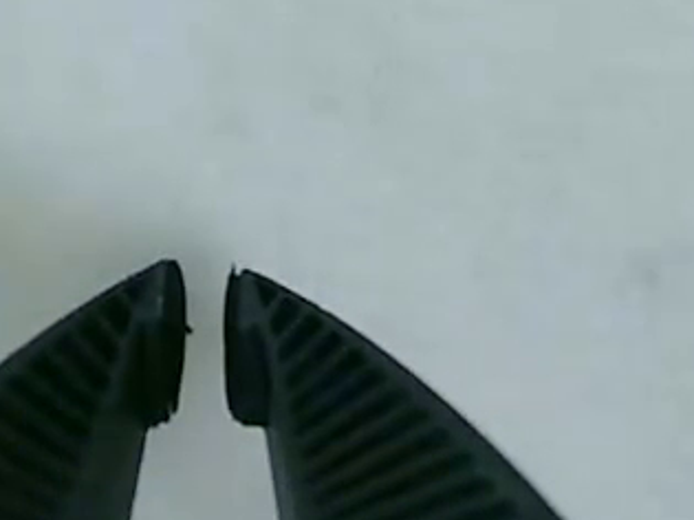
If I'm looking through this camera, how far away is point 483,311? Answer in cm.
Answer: Around 14.6 cm
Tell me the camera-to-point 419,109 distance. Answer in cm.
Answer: Around 13.1 cm
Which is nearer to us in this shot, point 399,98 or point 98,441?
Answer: Point 98,441
